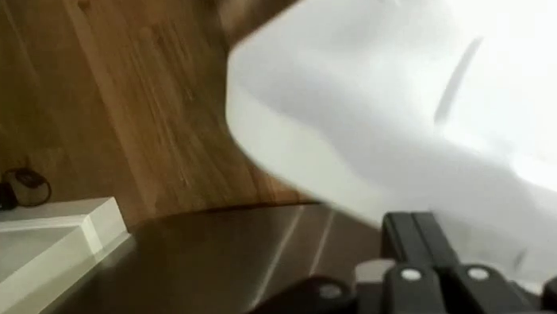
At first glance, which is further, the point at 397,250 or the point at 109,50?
the point at 109,50

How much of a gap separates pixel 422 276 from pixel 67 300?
1.108 metres

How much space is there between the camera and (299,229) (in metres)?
1.134

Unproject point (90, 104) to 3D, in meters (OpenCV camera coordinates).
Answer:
(-0.423, -0.116, 1.352)

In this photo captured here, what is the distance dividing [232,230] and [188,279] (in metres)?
0.182

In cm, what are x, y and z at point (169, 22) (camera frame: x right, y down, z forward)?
(-21.4, -26.4, 118.7)

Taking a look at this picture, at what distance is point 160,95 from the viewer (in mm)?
1268

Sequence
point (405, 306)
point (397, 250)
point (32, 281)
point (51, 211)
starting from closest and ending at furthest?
point (405, 306), point (397, 250), point (32, 281), point (51, 211)

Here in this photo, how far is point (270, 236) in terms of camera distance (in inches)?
45.00

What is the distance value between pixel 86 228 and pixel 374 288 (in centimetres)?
133.5

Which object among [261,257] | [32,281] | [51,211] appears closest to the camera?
[261,257]

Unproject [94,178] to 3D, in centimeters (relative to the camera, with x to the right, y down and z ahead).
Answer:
(-44.6, 5.4, 144.5)

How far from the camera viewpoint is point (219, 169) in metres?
1.289

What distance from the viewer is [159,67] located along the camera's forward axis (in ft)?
4.068

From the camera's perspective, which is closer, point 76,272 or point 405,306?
point 405,306

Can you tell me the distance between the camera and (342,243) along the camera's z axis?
104.4 cm

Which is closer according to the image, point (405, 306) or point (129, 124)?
point (405, 306)

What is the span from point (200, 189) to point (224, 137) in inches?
6.11

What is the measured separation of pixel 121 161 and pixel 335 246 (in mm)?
606

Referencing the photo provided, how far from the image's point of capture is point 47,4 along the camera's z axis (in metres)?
1.283

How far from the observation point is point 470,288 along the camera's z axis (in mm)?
119

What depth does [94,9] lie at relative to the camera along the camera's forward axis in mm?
1243
